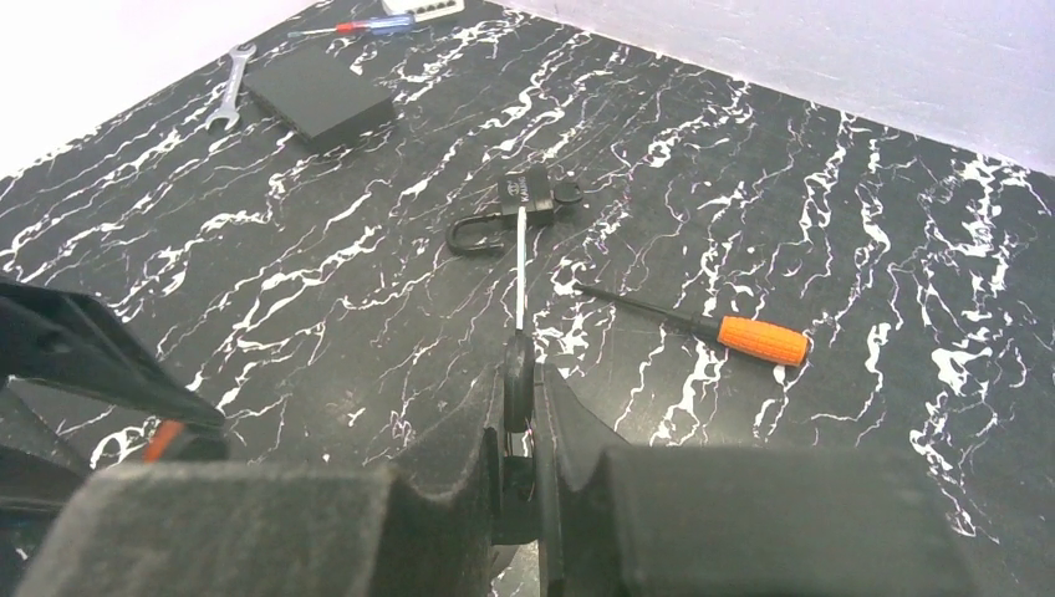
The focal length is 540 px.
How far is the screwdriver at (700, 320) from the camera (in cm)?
41.3
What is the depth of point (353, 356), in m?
0.425
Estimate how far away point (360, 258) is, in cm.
48.6
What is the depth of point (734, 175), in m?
0.541
